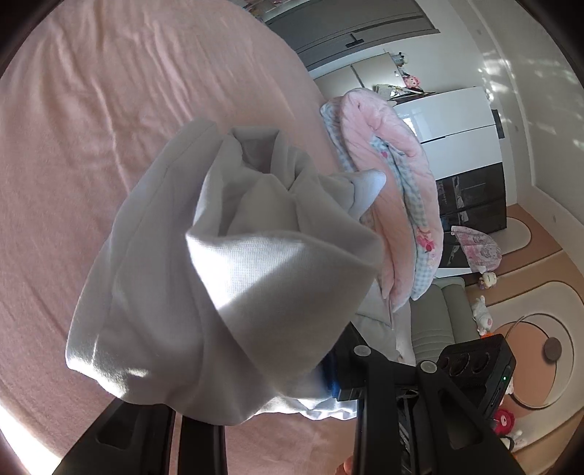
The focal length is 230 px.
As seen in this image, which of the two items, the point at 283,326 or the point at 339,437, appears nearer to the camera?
the point at 283,326

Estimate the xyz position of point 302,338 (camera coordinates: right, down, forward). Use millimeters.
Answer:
(5, 30, 71)

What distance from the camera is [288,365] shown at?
7.1cm

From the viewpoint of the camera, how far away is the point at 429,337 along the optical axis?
1249 millimetres

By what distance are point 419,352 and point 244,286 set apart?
1573 mm

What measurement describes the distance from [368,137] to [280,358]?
73.8 centimetres

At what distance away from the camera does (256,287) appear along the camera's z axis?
6.7 centimetres

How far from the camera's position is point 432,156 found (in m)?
1.649

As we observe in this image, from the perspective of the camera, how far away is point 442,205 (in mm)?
1937

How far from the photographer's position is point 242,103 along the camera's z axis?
0.216m

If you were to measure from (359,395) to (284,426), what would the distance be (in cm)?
12.2

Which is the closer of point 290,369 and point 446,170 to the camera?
point 290,369

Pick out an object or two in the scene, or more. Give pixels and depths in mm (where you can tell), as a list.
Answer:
- bunched white knit garment (218, 277)
- white cabinet (456, 113): 1316 mm
- wrinkled pink bed sheet (91, 164)

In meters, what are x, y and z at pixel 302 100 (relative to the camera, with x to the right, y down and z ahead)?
(0.035, -0.399, 0.502)

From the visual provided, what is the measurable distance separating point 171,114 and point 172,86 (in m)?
0.033

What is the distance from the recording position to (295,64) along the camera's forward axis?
2.020 ft

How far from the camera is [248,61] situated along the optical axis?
10.50 inches

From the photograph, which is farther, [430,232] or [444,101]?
[444,101]
